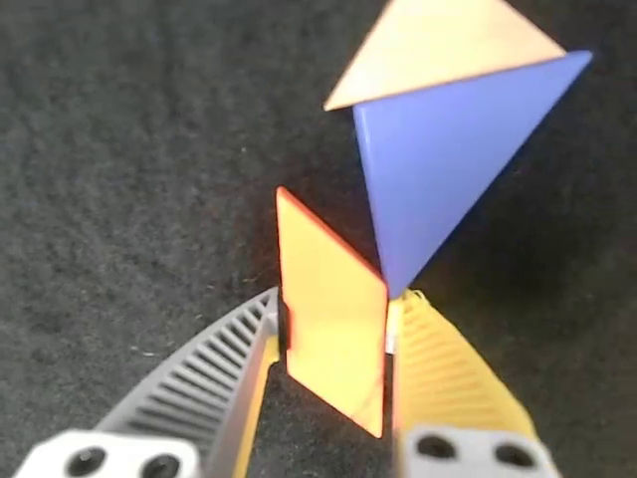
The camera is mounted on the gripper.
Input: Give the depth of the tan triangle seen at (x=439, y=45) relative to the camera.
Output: Estimated at 86 millimeters.
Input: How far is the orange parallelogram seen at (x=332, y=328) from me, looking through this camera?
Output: Roughly 104 millimeters.
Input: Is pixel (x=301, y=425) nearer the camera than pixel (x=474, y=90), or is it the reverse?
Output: Pixel (x=474, y=90) is the nearer one.
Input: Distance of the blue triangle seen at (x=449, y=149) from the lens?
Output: 90 millimeters.
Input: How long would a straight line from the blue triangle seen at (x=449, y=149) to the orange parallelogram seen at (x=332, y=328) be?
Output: Roughly 47 millimeters in a straight line.
